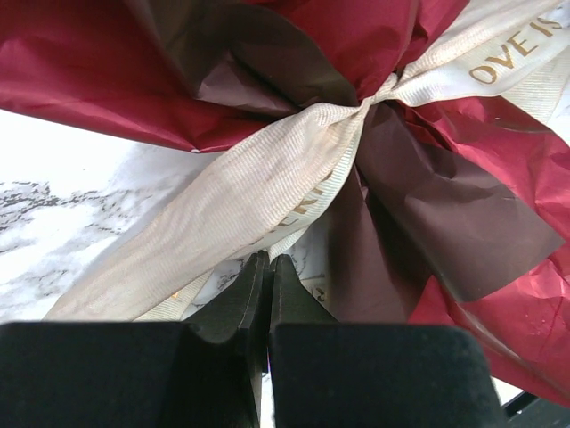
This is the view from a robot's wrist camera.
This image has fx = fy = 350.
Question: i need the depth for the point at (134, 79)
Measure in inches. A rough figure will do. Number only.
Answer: 4

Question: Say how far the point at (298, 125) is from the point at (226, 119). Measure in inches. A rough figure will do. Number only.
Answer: 1

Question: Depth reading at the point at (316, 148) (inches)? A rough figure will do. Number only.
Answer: 4

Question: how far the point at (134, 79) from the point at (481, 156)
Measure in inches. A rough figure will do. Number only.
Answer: 4

